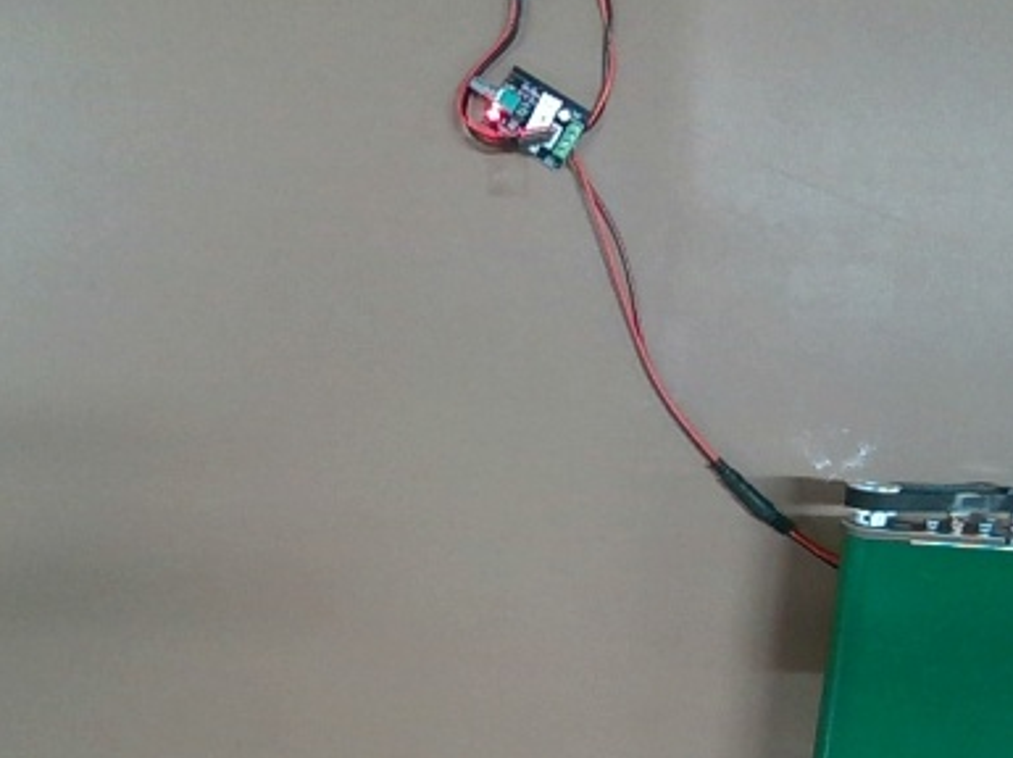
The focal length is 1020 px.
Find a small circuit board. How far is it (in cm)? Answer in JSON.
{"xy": [530, 111], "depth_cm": 54.2}
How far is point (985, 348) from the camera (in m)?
0.579
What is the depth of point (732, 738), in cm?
61.3
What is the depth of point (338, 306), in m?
0.566
